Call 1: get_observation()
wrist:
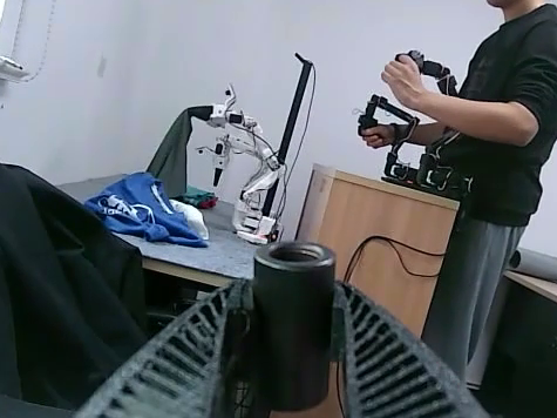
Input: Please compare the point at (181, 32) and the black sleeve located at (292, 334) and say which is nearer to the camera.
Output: black sleeve located at (292, 334)
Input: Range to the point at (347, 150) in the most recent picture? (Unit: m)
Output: 2.32
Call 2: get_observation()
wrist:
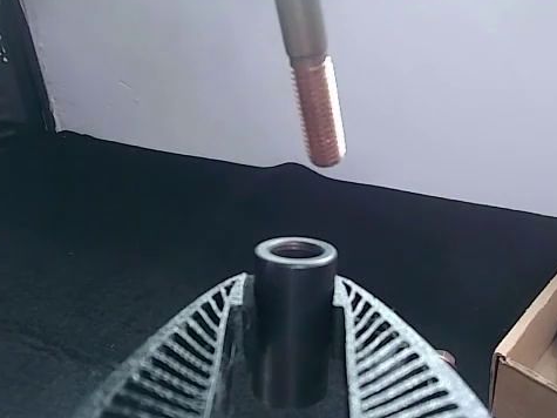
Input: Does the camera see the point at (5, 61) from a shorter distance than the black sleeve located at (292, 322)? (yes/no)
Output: no
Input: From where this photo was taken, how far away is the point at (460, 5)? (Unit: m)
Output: 0.42
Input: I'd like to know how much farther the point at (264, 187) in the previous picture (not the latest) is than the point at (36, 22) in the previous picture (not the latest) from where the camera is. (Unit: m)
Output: 0.50
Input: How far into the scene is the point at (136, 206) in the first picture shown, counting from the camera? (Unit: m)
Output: 1.34
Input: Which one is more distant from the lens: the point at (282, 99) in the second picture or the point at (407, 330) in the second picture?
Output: point at (282, 99) in the second picture
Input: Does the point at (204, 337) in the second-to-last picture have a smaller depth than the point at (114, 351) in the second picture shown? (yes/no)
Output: yes
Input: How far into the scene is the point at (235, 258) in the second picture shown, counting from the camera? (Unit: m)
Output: 0.43
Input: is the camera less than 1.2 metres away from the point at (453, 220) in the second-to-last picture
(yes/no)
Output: no
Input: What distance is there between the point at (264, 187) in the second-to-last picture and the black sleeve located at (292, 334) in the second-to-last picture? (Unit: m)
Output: 1.55
